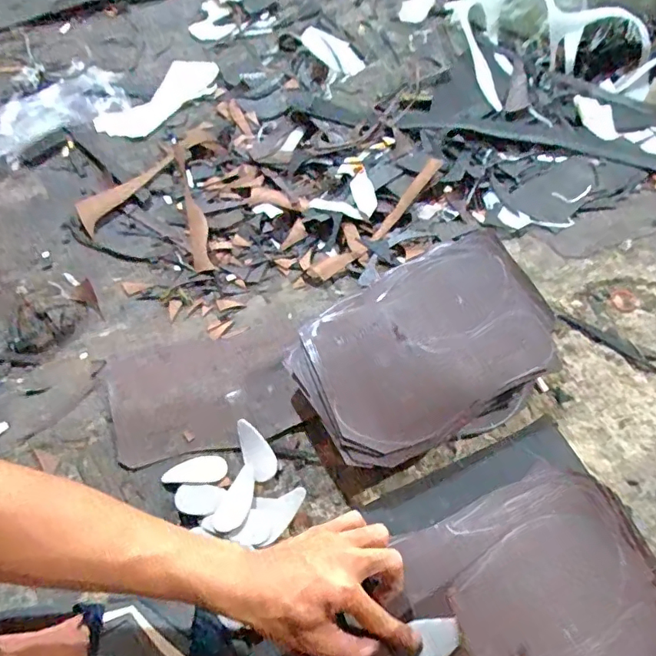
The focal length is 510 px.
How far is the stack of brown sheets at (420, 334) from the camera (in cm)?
58.0
